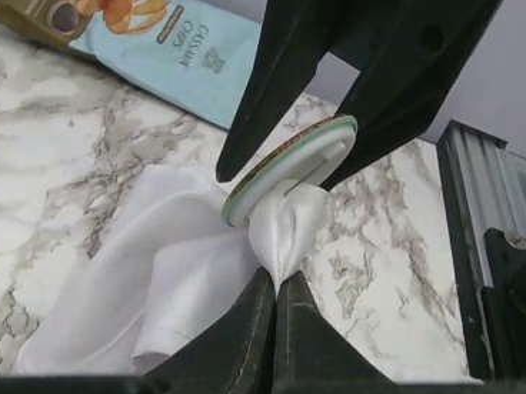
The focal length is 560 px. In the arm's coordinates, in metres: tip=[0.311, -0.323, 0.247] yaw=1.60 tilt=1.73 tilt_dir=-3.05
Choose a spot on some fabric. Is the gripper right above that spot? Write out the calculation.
Fabric: pixel (172, 267)
Spot straight below the gripper: (280, 281)
Offset right in the image ≈ -0.028 m
Offset up in the image ≈ 0.014 m
Image right, in the arm's axes = (cos(yaw), sin(yaw)) = (cos(1.60), sin(1.60)) = (-0.029, 1.000)
Image up, in the arm's axes = (-sin(yaw), cos(yaw)) = (-1.000, -0.029)
Move = offset right × image right + offset up × image up = -0.028 × (-0.029, 1.000) + 0.014 × (-1.000, -0.029) = (-0.013, -0.028) m
New position = tip + move = (0.311, -0.323) + (-0.013, -0.028) = (0.298, -0.351) m
Length of the move = √((-0.013)² + (-0.028)²) = 0.031 m
Lined up (within 0.02 m)? 0.031 ≥ 0.02, so no
